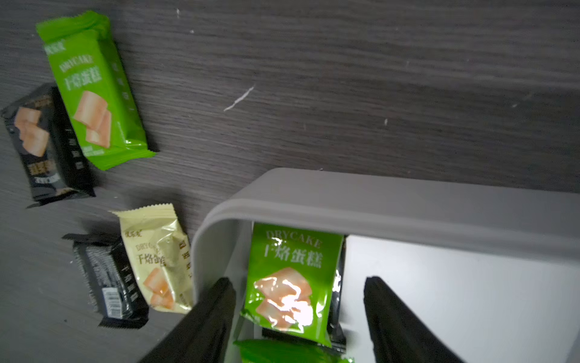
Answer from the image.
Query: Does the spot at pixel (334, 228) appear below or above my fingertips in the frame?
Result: above
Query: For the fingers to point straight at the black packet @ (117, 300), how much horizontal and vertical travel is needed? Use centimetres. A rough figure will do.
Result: left: 14 cm and down: 7 cm
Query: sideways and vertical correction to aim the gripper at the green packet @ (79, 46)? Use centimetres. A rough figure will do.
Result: left: 12 cm and up: 10 cm
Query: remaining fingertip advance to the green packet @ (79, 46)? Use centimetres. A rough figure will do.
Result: 7 cm
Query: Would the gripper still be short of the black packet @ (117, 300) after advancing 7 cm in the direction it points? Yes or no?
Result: no
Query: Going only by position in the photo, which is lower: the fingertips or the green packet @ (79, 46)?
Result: the fingertips
